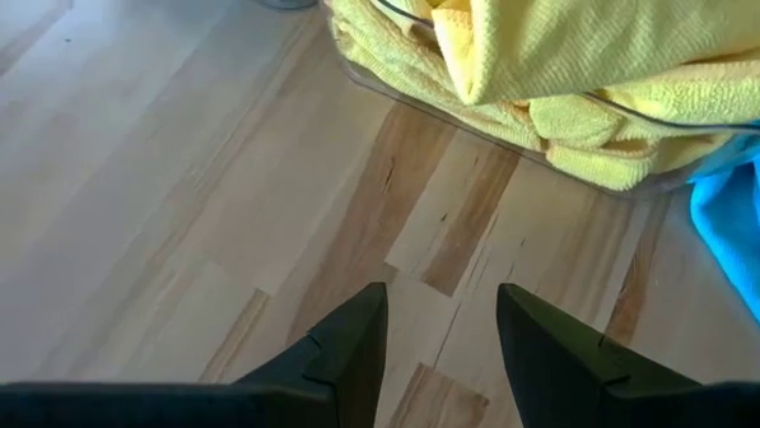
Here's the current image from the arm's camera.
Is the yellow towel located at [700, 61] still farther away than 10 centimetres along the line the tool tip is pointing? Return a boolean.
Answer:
false
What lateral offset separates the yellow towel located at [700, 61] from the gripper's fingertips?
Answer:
It's 106 millimetres right.
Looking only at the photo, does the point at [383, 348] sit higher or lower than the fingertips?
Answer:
In the photo, the point at [383, 348] appears lower than the fingertips.
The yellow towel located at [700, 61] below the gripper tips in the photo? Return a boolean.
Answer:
False.
